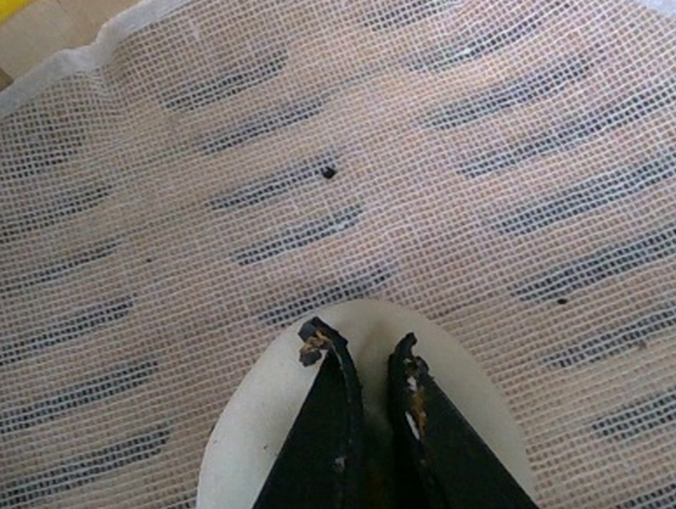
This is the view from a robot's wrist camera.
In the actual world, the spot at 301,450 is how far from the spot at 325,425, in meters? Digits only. 0.004
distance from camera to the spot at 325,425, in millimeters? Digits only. 80
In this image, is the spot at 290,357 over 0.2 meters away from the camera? no
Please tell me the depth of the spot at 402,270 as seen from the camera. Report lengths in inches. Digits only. 5.4
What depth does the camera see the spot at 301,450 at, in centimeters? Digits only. 7.7
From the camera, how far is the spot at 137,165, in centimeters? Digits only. 14.6
